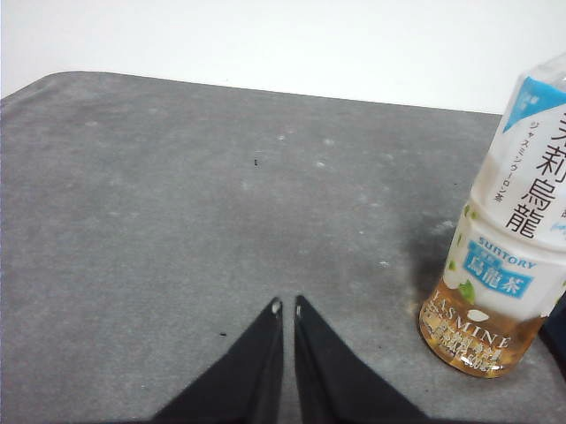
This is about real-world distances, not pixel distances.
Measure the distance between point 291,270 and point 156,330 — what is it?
10.8 cm

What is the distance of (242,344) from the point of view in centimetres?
9.2

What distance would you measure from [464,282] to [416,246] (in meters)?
0.13

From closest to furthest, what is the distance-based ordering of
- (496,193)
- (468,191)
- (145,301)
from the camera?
(496,193) < (145,301) < (468,191)

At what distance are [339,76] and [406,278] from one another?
0.45m

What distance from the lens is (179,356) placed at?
0.24m

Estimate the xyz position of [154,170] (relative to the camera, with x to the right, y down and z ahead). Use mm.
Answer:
(-142, -44, 421)

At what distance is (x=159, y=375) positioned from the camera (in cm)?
22.9

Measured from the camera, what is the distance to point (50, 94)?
1.885ft

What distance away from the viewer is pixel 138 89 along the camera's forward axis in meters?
0.63

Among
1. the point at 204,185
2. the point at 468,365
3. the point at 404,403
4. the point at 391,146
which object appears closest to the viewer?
the point at 404,403

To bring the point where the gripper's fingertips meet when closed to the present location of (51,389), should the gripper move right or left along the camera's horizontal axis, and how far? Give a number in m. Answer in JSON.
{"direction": "left", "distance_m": 0.128}

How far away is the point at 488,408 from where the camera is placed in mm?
234

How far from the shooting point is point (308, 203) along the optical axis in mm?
402

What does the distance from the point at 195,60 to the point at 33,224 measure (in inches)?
16.67

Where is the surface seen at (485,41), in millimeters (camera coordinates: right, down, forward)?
(314, -277, 649)

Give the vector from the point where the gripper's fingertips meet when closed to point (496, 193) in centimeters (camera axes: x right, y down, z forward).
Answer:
(10.1, -3.9, 7.6)

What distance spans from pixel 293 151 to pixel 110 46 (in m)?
0.38

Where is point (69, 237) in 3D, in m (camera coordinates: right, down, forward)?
(-0.175, 0.019, 0.320)

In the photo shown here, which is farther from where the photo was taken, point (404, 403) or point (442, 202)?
point (442, 202)

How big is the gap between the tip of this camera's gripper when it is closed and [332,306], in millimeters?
171

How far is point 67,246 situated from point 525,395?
332 mm

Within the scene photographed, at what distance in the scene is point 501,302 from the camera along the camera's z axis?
0.718 ft

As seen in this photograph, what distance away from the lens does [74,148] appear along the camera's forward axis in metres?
0.44

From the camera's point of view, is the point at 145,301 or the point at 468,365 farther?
the point at 145,301

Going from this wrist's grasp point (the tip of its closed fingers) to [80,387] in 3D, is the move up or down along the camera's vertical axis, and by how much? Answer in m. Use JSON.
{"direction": "down", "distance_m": 0.065}

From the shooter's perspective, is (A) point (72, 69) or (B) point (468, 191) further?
(A) point (72, 69)
